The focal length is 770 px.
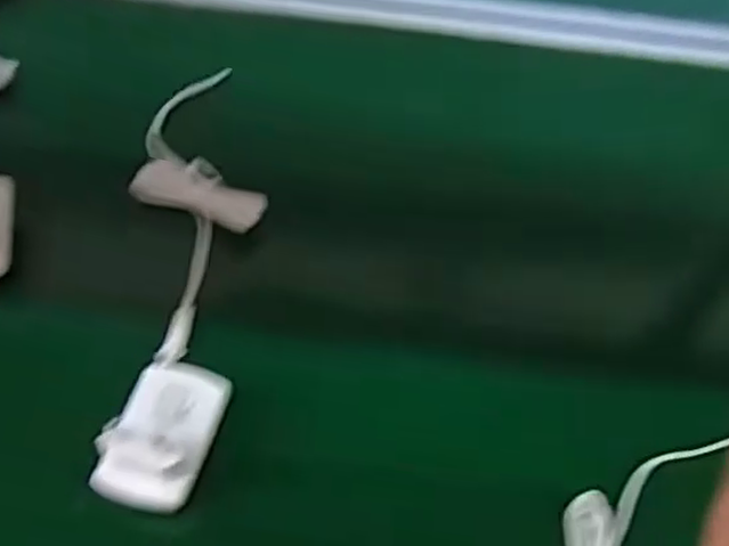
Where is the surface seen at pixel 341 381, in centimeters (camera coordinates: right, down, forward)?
(-1.4, 6.9, 48.8)

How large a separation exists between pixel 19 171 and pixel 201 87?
0.398 ft

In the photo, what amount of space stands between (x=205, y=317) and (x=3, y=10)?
0.274m

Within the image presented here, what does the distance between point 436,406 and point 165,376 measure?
0.712ft

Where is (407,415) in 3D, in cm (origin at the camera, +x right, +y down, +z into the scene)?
(2.8, 9.3, 50.4)

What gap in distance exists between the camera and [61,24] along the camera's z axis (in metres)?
0.533

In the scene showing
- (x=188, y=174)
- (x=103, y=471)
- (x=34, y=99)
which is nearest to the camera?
(x=103, y=471)

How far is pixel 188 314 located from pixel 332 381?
5.09 inches

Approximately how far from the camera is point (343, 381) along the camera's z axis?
19.24 inches

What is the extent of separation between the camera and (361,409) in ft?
1.617

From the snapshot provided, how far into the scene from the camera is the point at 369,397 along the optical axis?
0.496 meters

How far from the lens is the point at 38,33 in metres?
0.520

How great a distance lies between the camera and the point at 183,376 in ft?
1.142

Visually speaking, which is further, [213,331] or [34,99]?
[34,99]

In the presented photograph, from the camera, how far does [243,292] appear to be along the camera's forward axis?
0.454 m

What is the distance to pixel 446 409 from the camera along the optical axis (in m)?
0.513

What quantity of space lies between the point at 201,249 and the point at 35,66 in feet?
0.648

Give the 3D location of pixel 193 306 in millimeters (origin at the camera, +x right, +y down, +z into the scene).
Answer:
(-87, 17, 391)

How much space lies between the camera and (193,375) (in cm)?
34.9

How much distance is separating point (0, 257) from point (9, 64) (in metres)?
0.168

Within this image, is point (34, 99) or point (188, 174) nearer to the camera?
point (188, 174)

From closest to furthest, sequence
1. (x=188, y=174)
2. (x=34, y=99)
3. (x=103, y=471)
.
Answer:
(x=103, y=471) → (x=188, y=174) → (x=34, y=99)
